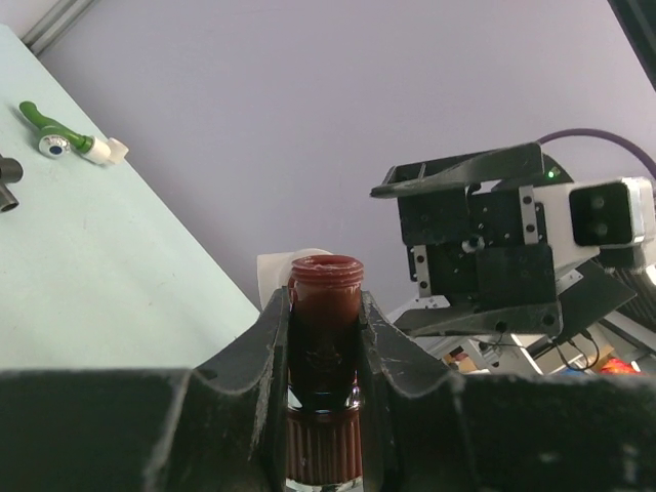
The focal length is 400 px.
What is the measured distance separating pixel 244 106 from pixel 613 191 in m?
0.71

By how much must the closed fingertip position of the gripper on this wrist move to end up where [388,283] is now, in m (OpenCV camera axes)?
(0.130, 0.059, 0.750)

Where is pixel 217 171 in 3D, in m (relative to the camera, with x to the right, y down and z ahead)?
(-0.239, -0.163, 0.840)

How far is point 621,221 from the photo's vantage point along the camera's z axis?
0.831ft

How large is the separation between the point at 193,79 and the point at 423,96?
1.522ft

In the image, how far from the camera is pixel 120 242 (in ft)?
1.91

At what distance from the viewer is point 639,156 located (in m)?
0.82

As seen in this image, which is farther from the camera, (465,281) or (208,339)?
(208,339)

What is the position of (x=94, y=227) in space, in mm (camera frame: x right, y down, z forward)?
(-331, -31, 555)

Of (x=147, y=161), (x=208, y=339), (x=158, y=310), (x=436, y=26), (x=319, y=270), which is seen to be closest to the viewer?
(x=319, y=270)

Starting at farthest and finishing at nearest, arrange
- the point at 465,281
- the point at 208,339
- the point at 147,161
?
the point at 147,161
the point at 208,339
the point at 465,281

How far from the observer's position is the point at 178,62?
0.79 metres

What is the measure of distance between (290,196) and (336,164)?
0.12 meters

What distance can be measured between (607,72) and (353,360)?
0.97 metres

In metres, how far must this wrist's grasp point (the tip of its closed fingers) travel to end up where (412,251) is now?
0.18

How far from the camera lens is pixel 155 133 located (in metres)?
0.82

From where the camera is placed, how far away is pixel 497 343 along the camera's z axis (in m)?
1.11

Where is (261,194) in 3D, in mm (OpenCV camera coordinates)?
(-148, -117, 851)

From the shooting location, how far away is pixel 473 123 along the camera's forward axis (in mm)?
815

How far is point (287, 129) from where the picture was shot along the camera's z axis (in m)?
0.82

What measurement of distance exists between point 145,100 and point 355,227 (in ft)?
1.65

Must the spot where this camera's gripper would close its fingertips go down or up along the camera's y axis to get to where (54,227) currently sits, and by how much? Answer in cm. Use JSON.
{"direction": "up", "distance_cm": 4.5}

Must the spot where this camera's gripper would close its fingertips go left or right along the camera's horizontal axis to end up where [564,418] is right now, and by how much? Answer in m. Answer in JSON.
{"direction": "right", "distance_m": 0.020}

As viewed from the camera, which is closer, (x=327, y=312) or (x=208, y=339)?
(x=327, y=312)

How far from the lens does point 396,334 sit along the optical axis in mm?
98

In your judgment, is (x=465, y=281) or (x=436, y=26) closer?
(x=465, y=281)

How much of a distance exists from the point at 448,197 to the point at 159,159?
715mm
